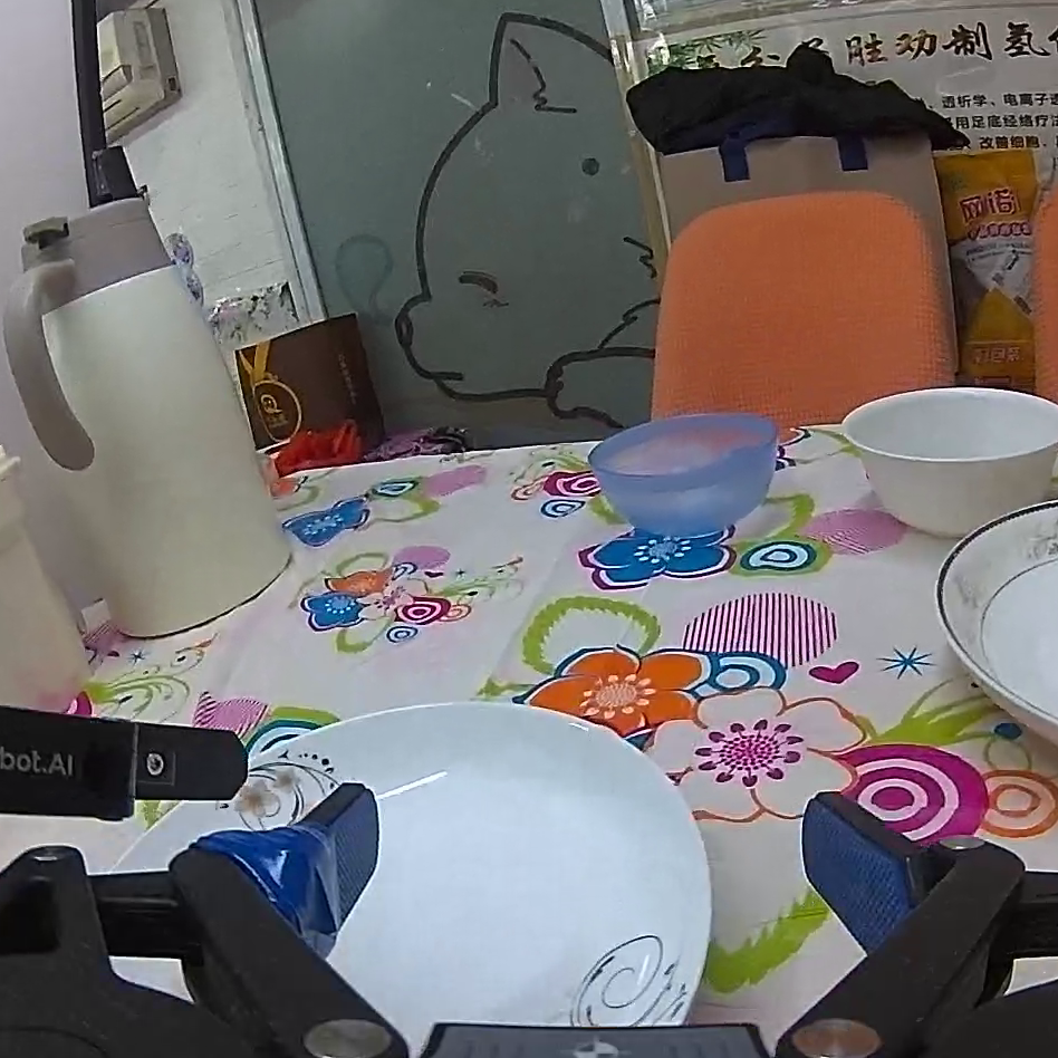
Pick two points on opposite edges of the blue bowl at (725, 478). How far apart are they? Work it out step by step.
True span ≈ 8.5 cm
Opposite edges: (596, 474), (771, 474)
Span in the image = 771 - 596 = 175 px
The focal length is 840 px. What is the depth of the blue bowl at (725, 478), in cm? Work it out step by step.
Depth = focal length × true span / span in the image = 840 × 8.5 / 175 = 40.8 cm
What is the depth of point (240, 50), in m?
1.466
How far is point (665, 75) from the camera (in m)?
1.140
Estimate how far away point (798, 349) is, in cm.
90.3
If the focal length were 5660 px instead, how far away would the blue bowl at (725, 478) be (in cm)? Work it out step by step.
Depth = focal length × true span / span in the image = 5660 × 8.5 / 175 = 274.9 cm
